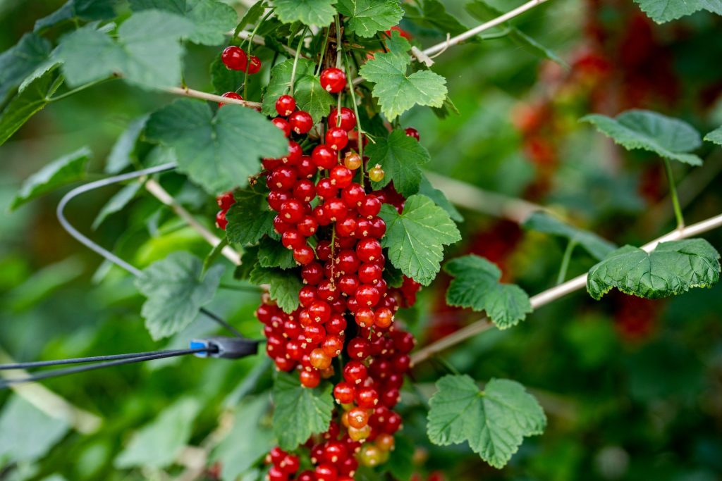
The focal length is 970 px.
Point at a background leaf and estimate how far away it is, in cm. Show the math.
Location: (651, 133)
Edges: (582, 117), (699, 146)
Span in pixels = √((699 - 582)² + (146 - 117)²) = 121 px
Physical span ≈ 5.4 cm
Distance from the camera = focal length × physical span / span in pixels = 970 × 5.4 / 121 = 43.3 cm
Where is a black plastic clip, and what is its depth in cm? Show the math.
Location: (224, 347)
Edges: (189, 346), (258, 348)
Span in pixels = √((258 - 189)² + (348 - 346)²) = 69 px
Physical span ≈ 2.7 cm
Distance from the camera = focal length × physical span / span in pixels = 970 × 2.7 / 69 = 38.0 cm
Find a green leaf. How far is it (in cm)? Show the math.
Location: (216, 142)
Edges: (147, 126), (284, 153)
Span in pixels = √((284 - 147)² + (153 - 126)²) = 140 px
Physical span ≈ 4.5 cm
Distance from the camera = focal length × physical span / span in pixels = 970 × 4.5 / 140 = 31.2 cm
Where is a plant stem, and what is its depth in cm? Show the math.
Location: (673, 194)
Edges: (665, 158), (682, 229)
Span in pixels = √((682 - 665)² + (229 - 158)²) = 73 px
Physical span ≈ 3.0 cm
Distance from the camera = focal length × physical span / span in pixels = 970 × 3.0 / 73 = 39.9 cm
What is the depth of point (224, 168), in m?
0.306
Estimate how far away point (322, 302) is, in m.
0.339
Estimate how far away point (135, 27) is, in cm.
31.1
